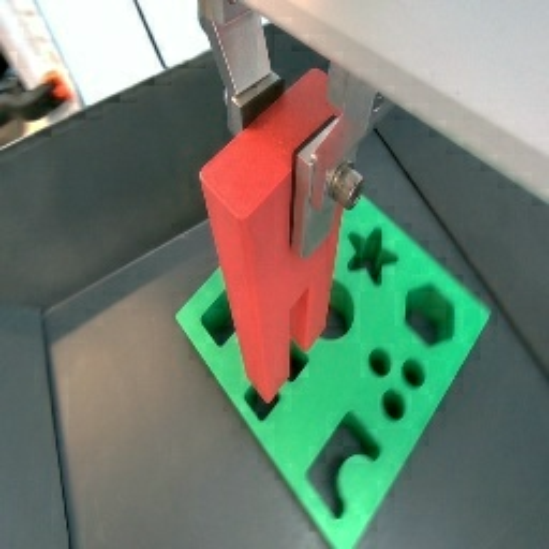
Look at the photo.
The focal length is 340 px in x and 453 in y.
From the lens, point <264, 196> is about 12.7 cm away.
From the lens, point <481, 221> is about 39.8 cm away.
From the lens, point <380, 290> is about 34.9 cm away.
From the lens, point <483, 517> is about 31.5 cm away.
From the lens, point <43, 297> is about 40.4 cm away.
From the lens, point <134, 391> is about 37.4 cm away.
